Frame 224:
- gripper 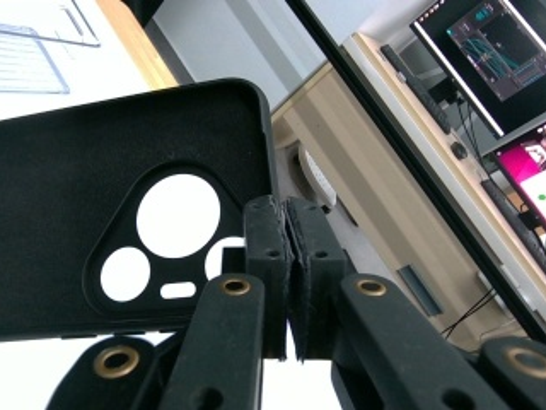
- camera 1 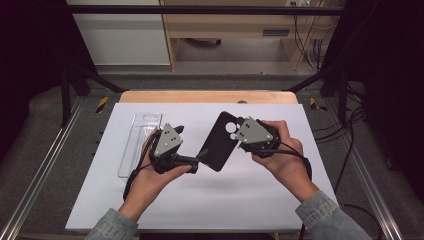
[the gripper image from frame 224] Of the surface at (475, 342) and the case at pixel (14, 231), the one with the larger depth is the surface at (475, 342).
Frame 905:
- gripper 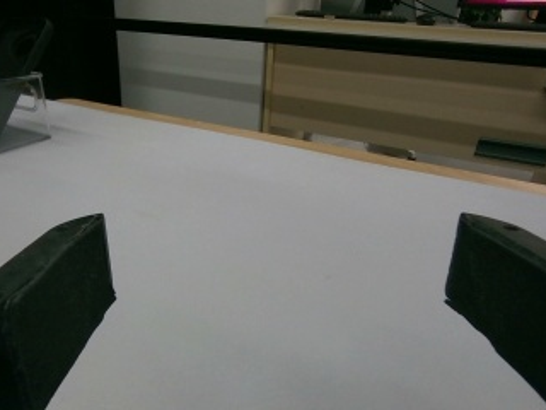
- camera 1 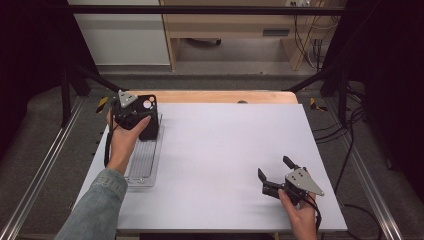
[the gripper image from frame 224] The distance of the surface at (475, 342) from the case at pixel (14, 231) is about five feet.
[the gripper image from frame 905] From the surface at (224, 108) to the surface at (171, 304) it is five feet.
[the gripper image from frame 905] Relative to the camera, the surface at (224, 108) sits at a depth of five feet.
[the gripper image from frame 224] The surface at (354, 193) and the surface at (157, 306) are five feet apart.
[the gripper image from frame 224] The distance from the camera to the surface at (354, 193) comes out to five feet.
